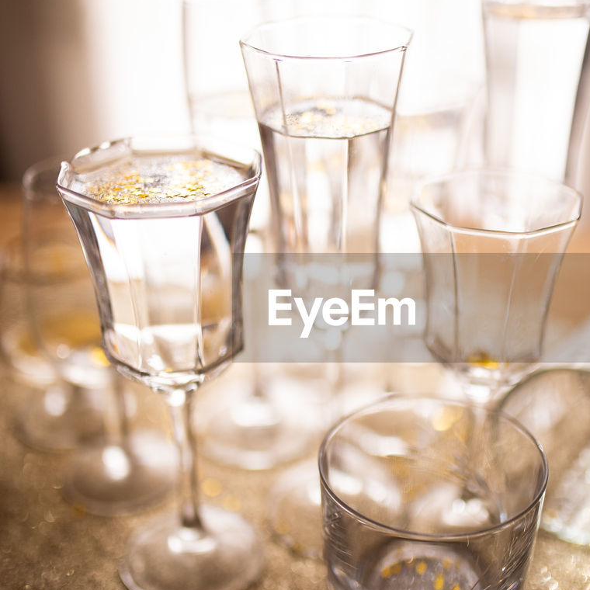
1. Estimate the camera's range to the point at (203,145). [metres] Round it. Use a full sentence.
From where the picture was taken, the point at (203,145) is about 0.51 m away.
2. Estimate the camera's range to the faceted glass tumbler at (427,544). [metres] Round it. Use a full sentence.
From where the picture was taken, the faceted glass tumbler at (427,544) is about 0.46 m away.
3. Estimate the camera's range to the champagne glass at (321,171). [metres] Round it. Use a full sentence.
From where the picture was taken, the champagne glass at (321,171) is about 0.51 m away.
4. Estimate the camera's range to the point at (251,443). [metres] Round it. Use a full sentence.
From where the picture was taken, the point at (251,443) is about 0.62 m away.
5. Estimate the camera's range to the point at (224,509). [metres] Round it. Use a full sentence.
From where the picture was taken, the point at (224,509) is about 0.58 m away.
